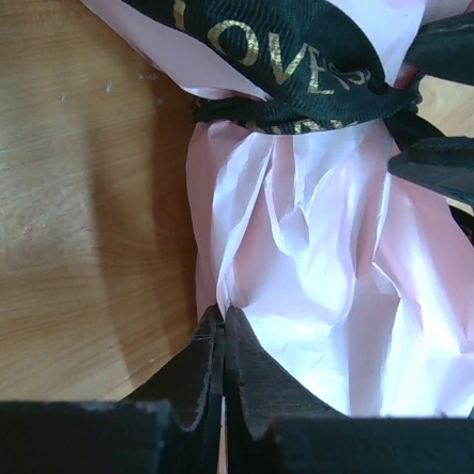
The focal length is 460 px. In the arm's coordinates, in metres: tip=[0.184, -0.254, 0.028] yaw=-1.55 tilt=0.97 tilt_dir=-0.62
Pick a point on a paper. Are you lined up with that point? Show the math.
Paper: at (323, 278)
Spot straight below the gripper: (178, 300)
Error right in the image ≈ 0.022 m
Error up in the image ≈ 0.014 m
Image right, in the arm's axes = (cos(yaw), sin(yaw)) = (cos(-1.55), sin(-1.55)) = (0.021, -1.000)
Image up, in the arm's axes = (-sin(yaw), cos(yaw)) = (1.000, 0.021)
Move = error right · image right + error up · image up = 0.022 · (0.021, -1.000) + 0.014 · (1.000, 0.021) = (0.014, -0.022) m
New position = tip + move = (0.184, -0.254) + (0.014, -0.022) = (0.198, -0.276) m
Distance to move = √(0.014² + (-0.022)²) = 0.026 m
Lined up (within 0.02 m)? 0.026 ≥ 0.02, so no
